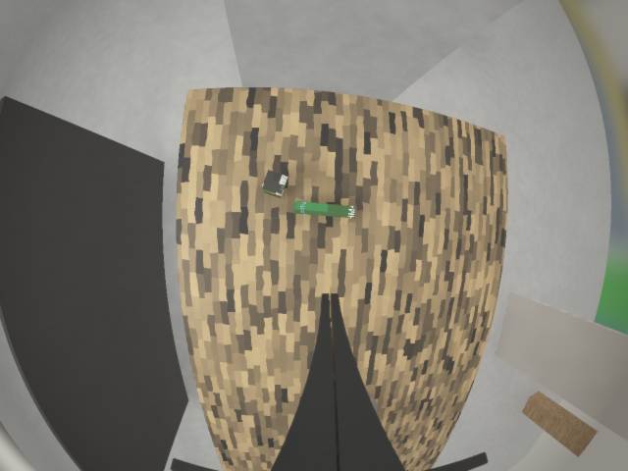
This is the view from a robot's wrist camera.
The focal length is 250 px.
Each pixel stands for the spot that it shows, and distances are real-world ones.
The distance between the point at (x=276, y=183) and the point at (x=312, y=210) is 2.9 in.
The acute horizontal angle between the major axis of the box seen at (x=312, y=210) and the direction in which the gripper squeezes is 3 degrees.
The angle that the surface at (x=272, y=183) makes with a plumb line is 90 degrees.
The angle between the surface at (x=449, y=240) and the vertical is 90 degrees.
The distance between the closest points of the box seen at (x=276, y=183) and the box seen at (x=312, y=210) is 0.9 in.
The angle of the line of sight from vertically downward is 11 degrees.
